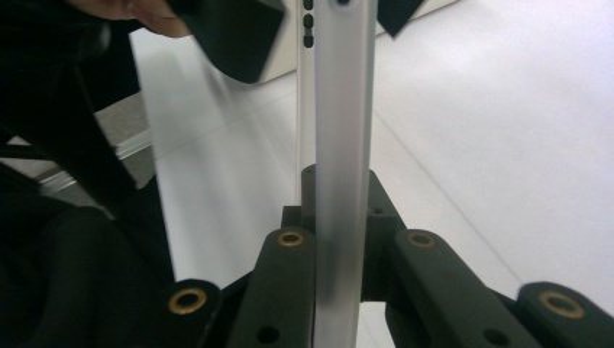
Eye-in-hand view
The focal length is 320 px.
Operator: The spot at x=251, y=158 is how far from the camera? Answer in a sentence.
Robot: The picture puts the spot at x=251, y=158 at a depth of 27.7 cm.
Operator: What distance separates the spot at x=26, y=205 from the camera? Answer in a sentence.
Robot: The picture puts the spot at x=26, y=205 at a depth of 27.7 cm.
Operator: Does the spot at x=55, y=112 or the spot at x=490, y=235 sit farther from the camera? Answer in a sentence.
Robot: Checking the spot at x=55, y=112 against the spot at x=490, y=235, the farther from the camera turns out to be the spot at x=55, y=112.
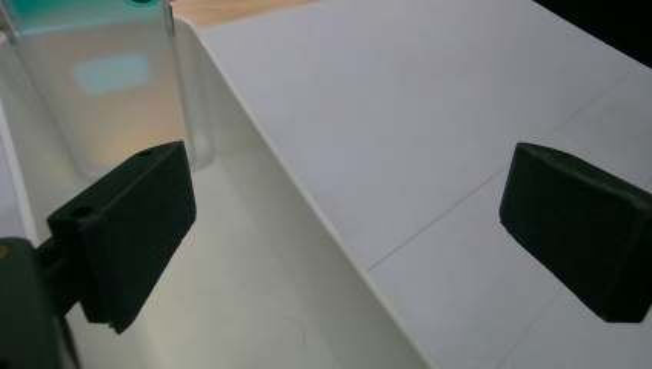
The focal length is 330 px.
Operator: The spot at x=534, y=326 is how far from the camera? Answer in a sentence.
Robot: The picture puts the spot at x=534, y=326 at a depth of 22.2 cm.
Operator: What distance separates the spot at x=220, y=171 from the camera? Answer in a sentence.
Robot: The picture puts the spot at x=220, y=171 at a depth of 24.8 cm.
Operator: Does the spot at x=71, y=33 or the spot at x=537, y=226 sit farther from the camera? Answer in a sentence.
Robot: Checking the spot at x=71, y=33 against the spot at x=537, y=226, the farther from the camera turns out to be the spot at x=71, y=33.
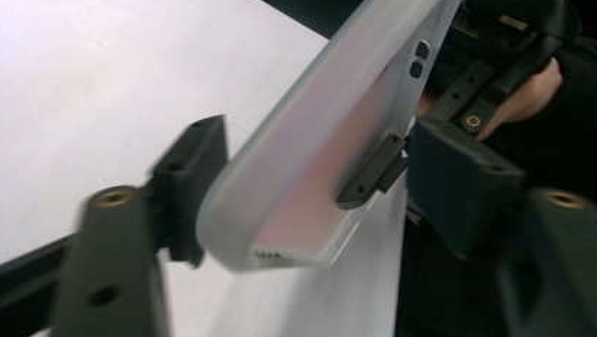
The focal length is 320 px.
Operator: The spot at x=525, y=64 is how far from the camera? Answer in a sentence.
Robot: The picture puts the spot at x=525, y=64 at a depth of 14.1 cm.
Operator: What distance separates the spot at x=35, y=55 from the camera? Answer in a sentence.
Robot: The picture puts the spot at x=35, y=55 at a depth of 26.0 cm.
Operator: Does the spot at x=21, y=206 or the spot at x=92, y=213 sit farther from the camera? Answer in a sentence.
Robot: Checking the spot at x=21, y=206 against the spot at x=92, y=213, the farther from the camera turns out to be the spot at x=21, y=206.
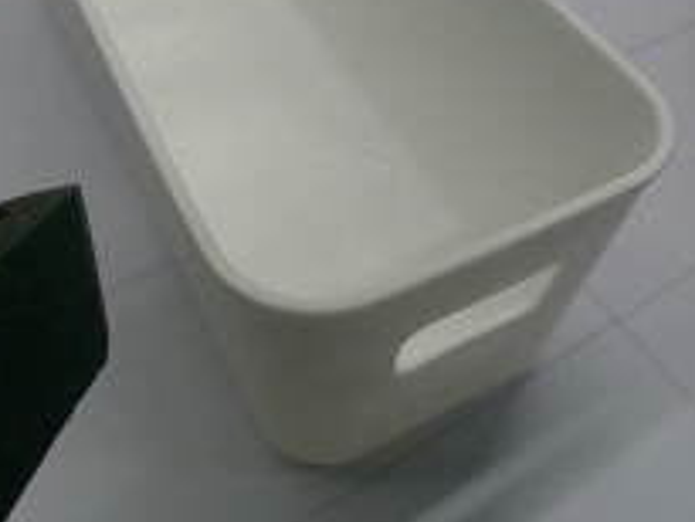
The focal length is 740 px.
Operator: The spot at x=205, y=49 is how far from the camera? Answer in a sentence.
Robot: The picture puts the spot at x=205, y=49 at a depth of 29.5 cm.
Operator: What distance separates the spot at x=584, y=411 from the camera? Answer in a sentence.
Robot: The picture puts the spot at x=584, y=411 at a depth of 20.9 cm.
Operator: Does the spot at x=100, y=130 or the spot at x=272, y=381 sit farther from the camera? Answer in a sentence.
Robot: Checking the spot at x=100, y=130 against the spot at x=272, y=381, the farther from the camera turns out to be the spot at x=100, y=130.
